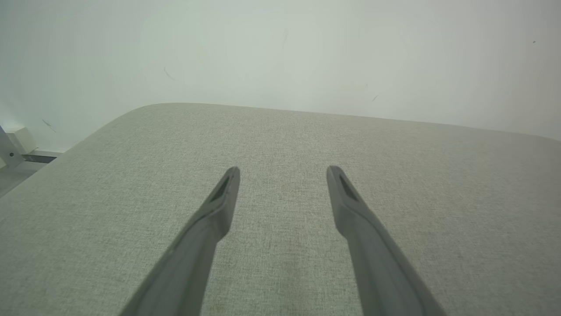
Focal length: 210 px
Q1. How much is the distance from the spot at column 234, row 117 to the spot at column 215, row 34 (centimeters)? A rough figure will do.
A1. 28

Q2. What's the front-to-back distance from the spot at column 117, row 182 to the spot at column 234, row 117, relative to the camera (centimeters)? A rough figure will do.
A2. 16

Q3. distance camera the spot at column 215, row 34
(in centimeters) A rough figure will do.
A3. 52

